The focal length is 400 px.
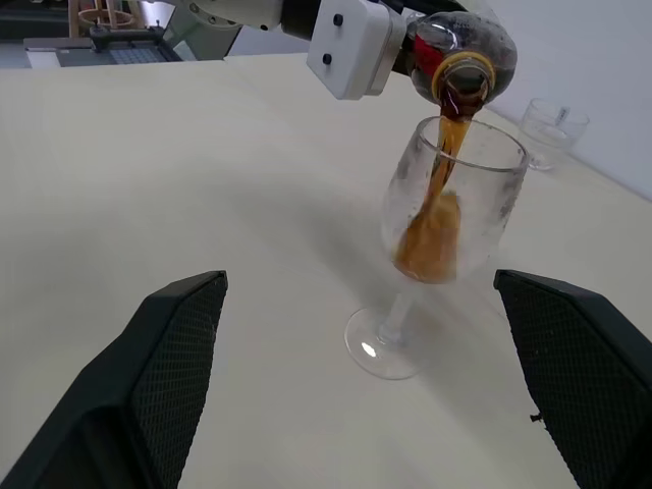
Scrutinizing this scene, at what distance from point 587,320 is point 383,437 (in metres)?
0.219

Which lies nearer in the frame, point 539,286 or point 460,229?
point 539,286

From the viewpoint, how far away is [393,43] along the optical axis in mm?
202

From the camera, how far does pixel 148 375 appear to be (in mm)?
61

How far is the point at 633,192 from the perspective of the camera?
57.7cm

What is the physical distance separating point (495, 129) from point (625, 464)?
0.549ft

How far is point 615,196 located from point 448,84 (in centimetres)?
50.5

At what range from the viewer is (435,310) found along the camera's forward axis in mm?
348

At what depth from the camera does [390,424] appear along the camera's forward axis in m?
0.267

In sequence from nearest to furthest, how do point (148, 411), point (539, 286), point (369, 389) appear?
1. point (148, 411)
2. point (539, 286)
3. point (369, 389)

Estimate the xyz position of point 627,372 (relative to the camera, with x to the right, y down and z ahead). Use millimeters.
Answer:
(46, 20, 61)

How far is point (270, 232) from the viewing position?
386mm

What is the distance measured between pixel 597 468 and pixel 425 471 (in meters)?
0.208

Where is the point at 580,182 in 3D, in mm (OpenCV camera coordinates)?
(367, -88, 580)

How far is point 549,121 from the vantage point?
0.536 metres

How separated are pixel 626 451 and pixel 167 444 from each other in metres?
0.072

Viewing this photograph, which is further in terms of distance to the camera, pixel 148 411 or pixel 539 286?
pixel 539 286

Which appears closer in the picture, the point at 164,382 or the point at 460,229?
the point at 164,382

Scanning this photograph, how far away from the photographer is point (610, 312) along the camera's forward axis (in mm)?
73

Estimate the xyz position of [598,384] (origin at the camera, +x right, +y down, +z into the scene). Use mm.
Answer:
(45, 23, 66)

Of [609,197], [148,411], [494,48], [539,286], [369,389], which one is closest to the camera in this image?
[148,411]

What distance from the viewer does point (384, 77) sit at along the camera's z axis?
21.5 centimetres
